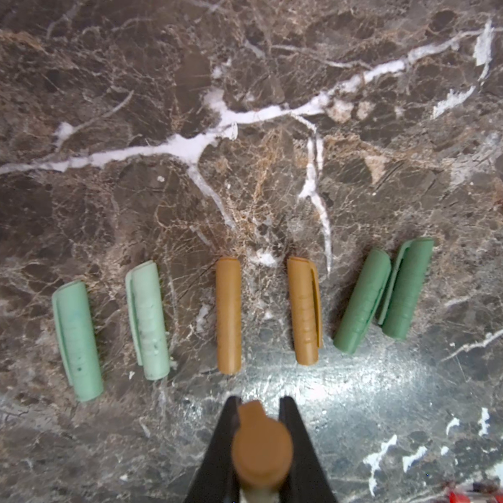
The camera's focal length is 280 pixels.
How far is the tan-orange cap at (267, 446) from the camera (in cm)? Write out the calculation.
Actual span ≈ 1.3 cm
Opposite edges: (231, 445), (293, 447)
Span in pixels = √((293 - 231)² + (447 - 445)²) = 62 px
Distance = focal length · actual span / span in pixels = 280 · 1.3 / 62 = 5.9 cm
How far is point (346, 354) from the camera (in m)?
0.175
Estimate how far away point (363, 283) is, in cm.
15.9
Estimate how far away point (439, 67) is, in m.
0.156
